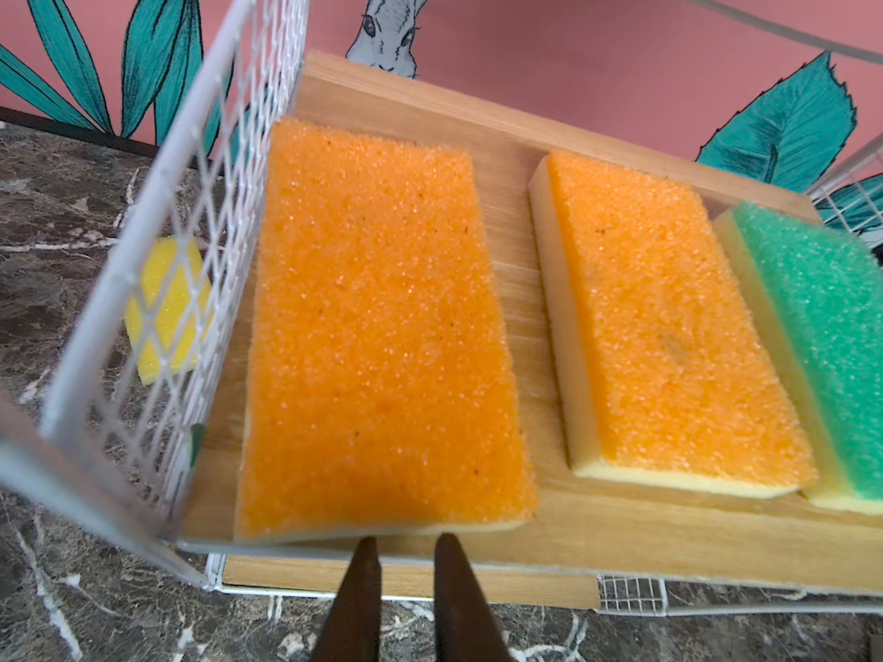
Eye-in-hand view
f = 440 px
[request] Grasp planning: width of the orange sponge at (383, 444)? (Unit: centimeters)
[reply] 6.6 centimetres
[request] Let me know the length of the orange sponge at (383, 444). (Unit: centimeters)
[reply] 11.3 centimetres
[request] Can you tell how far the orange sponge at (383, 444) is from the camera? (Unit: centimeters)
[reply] 9.9 centimetres
